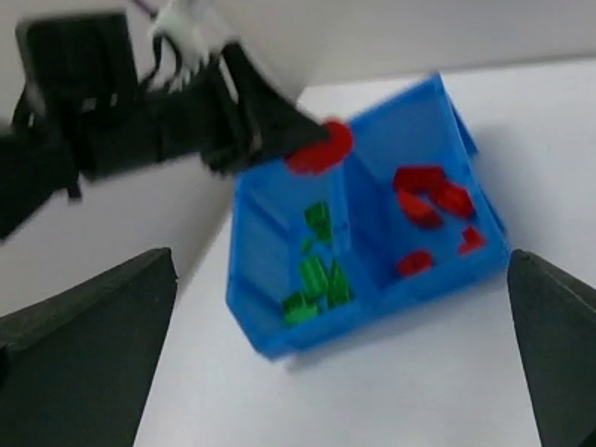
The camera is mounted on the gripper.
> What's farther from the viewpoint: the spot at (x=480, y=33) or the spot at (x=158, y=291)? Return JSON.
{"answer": "spot at (x=480, y=33)"}
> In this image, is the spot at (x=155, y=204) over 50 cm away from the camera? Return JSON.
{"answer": true}
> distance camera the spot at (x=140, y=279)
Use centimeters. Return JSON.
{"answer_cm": 13.3}
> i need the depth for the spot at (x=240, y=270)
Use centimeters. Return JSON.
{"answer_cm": 69.6}
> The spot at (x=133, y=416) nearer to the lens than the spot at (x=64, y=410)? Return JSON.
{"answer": false}
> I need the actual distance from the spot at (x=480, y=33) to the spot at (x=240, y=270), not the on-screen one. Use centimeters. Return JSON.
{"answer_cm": 44.2}
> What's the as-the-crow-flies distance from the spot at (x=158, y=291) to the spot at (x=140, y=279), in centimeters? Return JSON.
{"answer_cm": 1.1}
